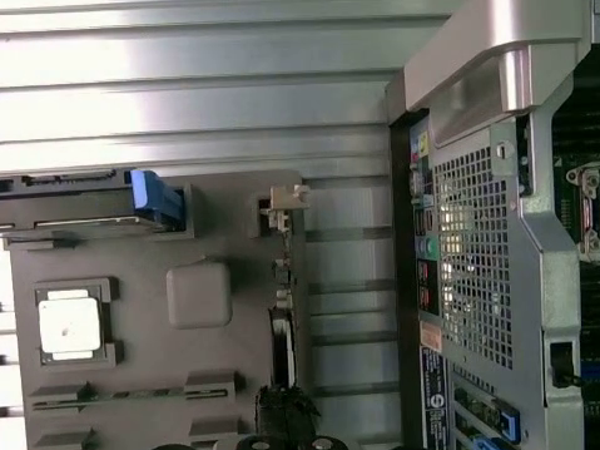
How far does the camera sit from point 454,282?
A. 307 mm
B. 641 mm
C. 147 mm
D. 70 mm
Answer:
A
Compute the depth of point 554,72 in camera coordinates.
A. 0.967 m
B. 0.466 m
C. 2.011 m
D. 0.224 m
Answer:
D
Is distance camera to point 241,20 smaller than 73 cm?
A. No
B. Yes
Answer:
B
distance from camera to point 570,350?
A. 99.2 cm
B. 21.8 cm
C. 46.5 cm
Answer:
B
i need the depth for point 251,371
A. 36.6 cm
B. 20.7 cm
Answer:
A
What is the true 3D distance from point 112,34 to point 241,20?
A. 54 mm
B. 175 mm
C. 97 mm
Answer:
C
